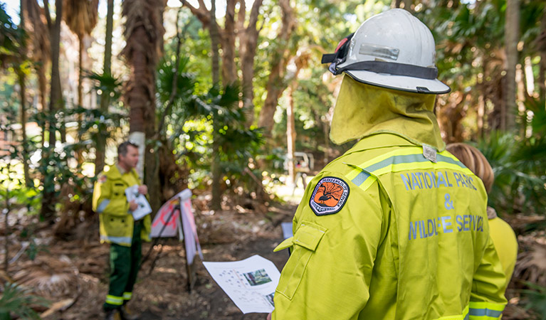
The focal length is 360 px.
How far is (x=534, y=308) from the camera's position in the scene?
3170 mm

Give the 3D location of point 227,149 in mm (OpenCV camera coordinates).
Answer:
(-765, -173, 6117)

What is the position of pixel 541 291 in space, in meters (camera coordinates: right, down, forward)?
(2.22, 1.08, 3.01)

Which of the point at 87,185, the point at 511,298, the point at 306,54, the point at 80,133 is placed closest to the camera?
the point at 511,298

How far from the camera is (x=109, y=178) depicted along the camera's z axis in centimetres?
398

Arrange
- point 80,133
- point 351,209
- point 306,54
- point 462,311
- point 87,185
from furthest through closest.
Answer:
point 306,54, point 87,185, point 80,133, point 462,311, point 351,209

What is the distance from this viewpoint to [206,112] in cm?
530

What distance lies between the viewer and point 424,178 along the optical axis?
1159 mm

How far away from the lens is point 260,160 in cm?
1079

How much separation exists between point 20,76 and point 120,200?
13.6 feet

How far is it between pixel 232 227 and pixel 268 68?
26.6 feet

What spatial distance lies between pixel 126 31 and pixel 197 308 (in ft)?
13.2

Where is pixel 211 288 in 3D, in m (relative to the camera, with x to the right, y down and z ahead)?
(-0.84, 1.74, 4.94)

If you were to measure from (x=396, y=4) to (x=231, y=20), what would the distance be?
6.07 m

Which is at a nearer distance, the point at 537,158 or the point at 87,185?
the point at 537,158

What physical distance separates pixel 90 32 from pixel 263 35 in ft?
27.5

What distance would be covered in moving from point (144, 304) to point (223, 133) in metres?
2.77

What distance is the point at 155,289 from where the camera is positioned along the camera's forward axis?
15.6 feet

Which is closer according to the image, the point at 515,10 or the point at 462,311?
the point at 462,311

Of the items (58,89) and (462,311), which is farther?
(58,89)

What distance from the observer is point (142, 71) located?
5.42 meters

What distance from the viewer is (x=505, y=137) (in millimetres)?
4516

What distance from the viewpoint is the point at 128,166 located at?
411 cm
